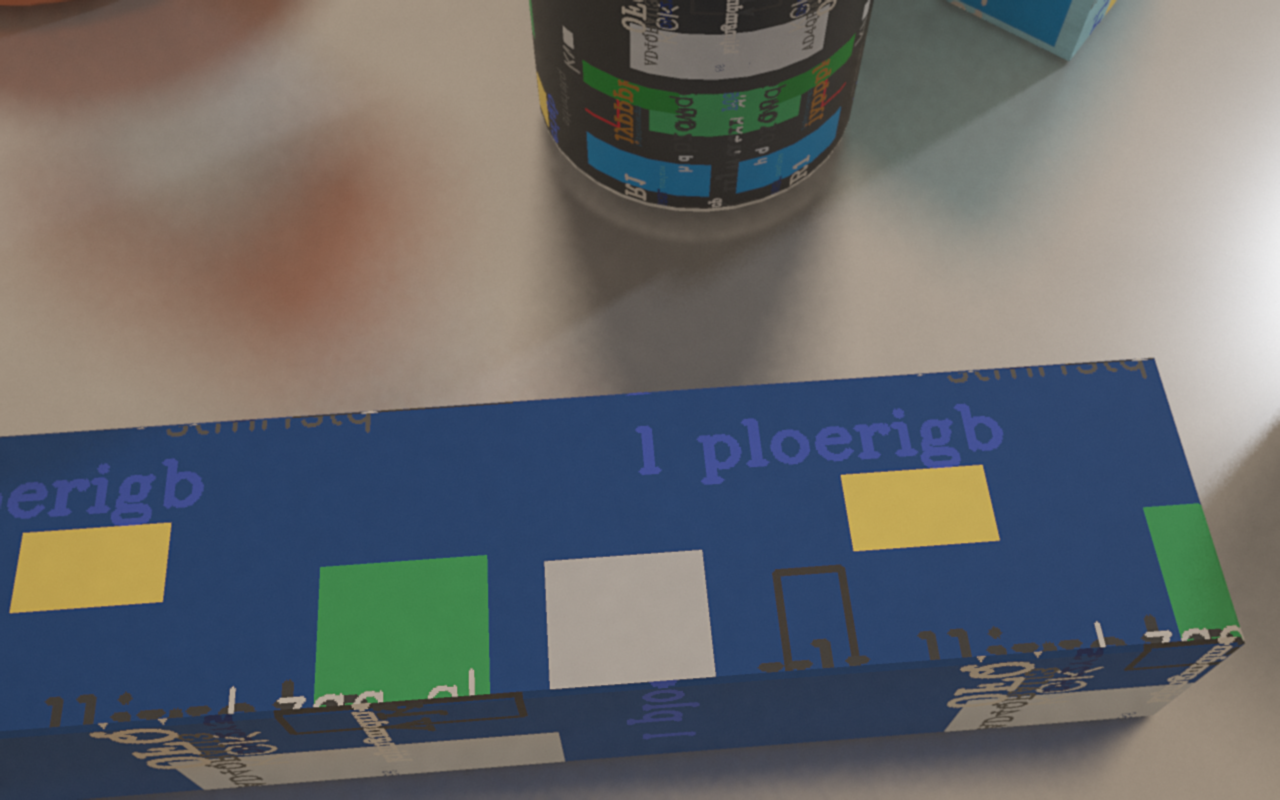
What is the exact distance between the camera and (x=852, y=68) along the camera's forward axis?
0.242 m

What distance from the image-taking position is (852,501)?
186 millimetres

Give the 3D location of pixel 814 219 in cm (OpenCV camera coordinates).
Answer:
(3.5, -3.6, 25.8)

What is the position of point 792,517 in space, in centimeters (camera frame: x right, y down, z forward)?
(2.2, 1.7, 18.4)

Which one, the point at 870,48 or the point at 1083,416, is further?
the point at 870,48

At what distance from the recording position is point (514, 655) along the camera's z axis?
0.175 meters

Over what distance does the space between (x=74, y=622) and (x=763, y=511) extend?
0.097m

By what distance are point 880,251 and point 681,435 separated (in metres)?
0.083

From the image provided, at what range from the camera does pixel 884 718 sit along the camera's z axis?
7.73 inches

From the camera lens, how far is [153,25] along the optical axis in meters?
0.284

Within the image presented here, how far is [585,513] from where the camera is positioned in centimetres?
18.5

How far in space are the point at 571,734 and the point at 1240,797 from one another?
0.107 metres

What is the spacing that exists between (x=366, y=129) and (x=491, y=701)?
143 millimetres

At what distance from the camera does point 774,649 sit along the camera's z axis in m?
0.175

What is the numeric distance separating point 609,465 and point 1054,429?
2.63 inches

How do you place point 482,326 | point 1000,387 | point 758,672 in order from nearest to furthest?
point 758,672
point 1000,387
point 482,326

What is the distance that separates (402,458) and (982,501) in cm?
8.5

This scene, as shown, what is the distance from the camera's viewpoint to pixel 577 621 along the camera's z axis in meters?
0.177

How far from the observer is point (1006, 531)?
18.3 cm

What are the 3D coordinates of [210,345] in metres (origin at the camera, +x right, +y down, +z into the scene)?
(-0.082, -0.010, 0.243)

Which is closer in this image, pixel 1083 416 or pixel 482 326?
pixel 1083 416

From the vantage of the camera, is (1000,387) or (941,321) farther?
(941,321)

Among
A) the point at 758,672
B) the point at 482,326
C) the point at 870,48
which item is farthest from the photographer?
the point at 870,48
